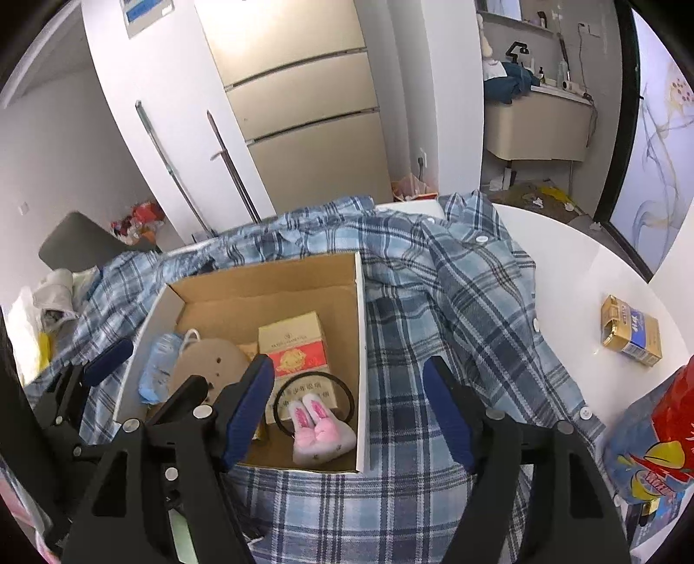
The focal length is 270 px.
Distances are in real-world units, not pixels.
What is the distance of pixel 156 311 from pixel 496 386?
0.337 metres

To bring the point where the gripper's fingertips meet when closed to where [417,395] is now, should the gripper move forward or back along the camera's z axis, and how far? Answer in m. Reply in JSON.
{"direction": "forward", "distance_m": 0.058}

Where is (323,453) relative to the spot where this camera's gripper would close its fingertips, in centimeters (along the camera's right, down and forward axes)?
(-1.6, 6.9, 1.9)

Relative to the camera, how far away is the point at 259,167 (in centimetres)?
94.9

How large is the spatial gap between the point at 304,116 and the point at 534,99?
1034 mm

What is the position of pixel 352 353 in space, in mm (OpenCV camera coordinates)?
(5, 54, 220)

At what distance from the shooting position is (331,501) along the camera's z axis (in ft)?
0.475

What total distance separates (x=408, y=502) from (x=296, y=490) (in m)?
0.081

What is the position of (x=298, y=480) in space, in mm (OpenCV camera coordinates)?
(-36, 141, 158)

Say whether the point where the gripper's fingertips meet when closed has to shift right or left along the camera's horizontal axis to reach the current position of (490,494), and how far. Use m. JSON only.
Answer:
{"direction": "right", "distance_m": 0.033}

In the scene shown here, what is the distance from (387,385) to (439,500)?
0.328 feet

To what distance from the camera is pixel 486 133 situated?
103.4 centimetres

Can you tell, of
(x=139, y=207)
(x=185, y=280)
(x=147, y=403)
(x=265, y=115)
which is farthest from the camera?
(x=139, y=207)

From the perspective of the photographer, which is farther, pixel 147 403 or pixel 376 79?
pixel 376 79

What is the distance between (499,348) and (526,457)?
10.7cm

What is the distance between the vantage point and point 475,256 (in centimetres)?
21.0

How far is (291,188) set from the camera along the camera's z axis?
104.1 cm

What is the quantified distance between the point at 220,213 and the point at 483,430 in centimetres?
186.6

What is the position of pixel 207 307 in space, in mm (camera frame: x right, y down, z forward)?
(-165, 22, 288)

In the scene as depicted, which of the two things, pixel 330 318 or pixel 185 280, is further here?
pixel 185 280

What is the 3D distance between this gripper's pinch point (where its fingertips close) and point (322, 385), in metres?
0.065

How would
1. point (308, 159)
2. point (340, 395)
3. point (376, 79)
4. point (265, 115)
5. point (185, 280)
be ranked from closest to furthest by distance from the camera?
point (340, 395) < point (185, 280) < point (265, 115) < point (308, 159) < point (376, 79)

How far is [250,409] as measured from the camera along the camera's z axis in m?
0.084

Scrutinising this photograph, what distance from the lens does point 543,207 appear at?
1354 millimetres

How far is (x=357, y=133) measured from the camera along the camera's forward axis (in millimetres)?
882

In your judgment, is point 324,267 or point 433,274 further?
point 324,267

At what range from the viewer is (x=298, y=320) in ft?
0.735
